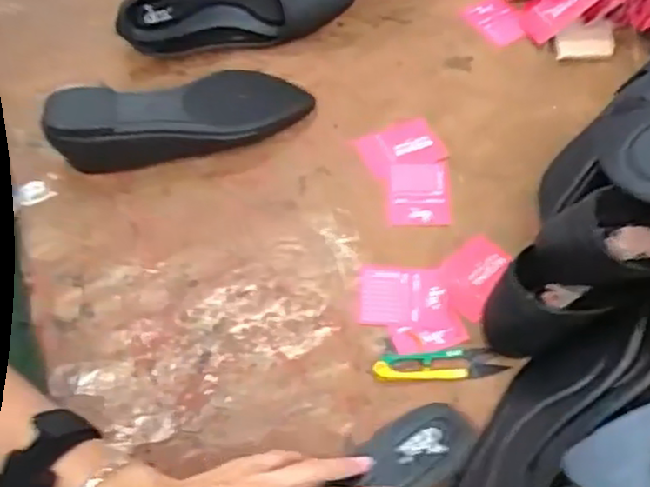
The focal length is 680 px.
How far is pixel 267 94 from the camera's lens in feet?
2.216

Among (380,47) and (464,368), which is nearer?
(464,368)

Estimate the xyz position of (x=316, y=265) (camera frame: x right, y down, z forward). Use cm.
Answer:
(-0.8, 1.9, 58.7)

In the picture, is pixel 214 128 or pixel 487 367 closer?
pixel 487 367

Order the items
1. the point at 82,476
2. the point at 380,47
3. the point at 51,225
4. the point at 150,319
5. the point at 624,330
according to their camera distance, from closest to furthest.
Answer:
the point at 82,476, the point at 624,330, the point at 150,319, the point at 51,225, the point at 380,47

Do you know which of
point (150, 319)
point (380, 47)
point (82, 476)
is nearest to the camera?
point (82, 476)

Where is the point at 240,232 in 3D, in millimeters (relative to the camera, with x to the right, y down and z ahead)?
(-76, -10, 612)

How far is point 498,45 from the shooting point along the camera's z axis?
2.469ft

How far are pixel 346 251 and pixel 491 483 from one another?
0.228 metres

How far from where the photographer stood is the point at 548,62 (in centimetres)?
72.1

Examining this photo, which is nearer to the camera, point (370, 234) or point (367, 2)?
point (370, 234)

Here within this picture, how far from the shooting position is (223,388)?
523mm

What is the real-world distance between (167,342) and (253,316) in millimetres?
72

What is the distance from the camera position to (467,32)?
0.762 meters

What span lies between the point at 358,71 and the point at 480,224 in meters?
0.240

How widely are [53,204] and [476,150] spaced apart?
0.404 metres

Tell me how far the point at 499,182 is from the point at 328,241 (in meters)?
0.170

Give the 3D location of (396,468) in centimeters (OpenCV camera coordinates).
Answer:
(5.0, 15.8, 47.6)

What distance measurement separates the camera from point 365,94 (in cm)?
71.4

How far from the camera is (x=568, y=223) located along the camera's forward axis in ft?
1.631

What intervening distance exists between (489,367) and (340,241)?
168 millimetres

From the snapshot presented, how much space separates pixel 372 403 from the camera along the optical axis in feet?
1.688

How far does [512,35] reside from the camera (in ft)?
2.477
